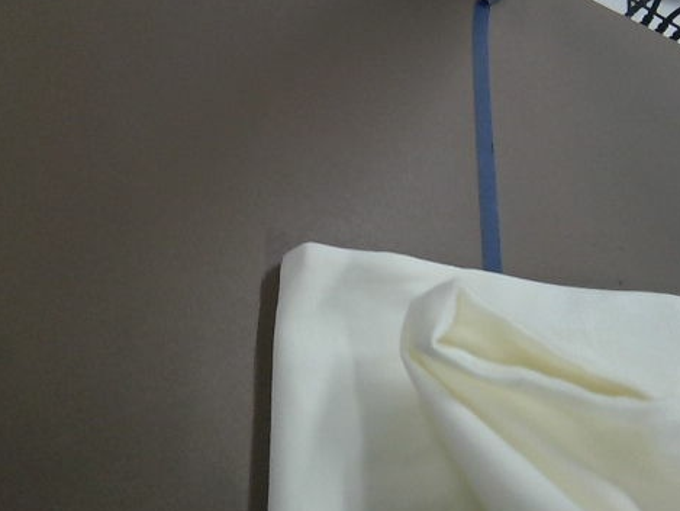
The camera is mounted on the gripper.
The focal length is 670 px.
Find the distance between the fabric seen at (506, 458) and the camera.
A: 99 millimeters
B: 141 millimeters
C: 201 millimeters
C
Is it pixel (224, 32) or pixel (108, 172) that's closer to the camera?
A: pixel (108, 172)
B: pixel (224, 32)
A
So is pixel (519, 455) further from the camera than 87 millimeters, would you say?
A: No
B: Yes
B
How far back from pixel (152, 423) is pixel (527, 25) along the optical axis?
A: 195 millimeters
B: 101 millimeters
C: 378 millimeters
A
